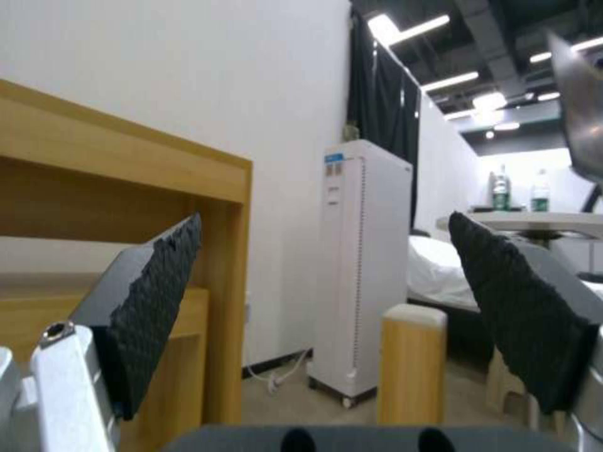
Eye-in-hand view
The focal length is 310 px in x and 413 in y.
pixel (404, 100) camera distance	285.3cm.
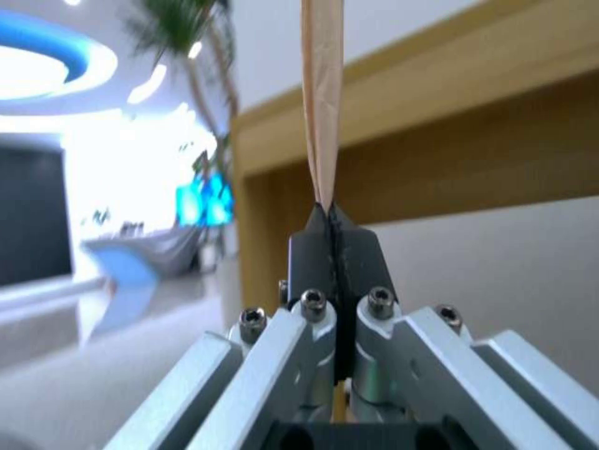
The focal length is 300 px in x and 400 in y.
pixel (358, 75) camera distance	45.8cm.
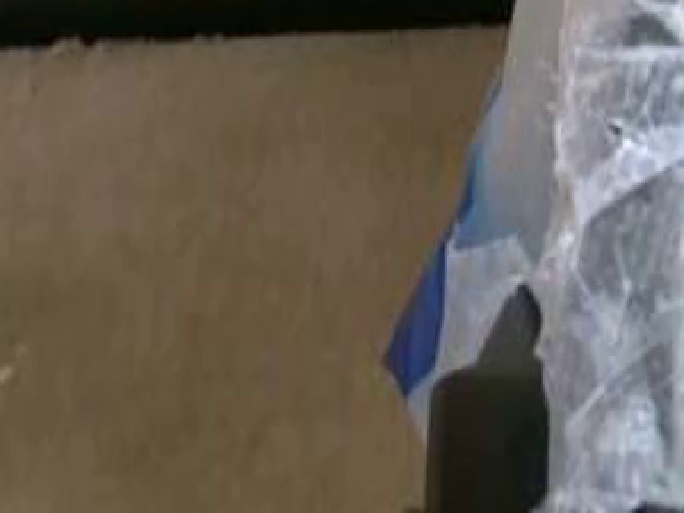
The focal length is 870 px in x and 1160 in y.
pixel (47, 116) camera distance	87.8cm.
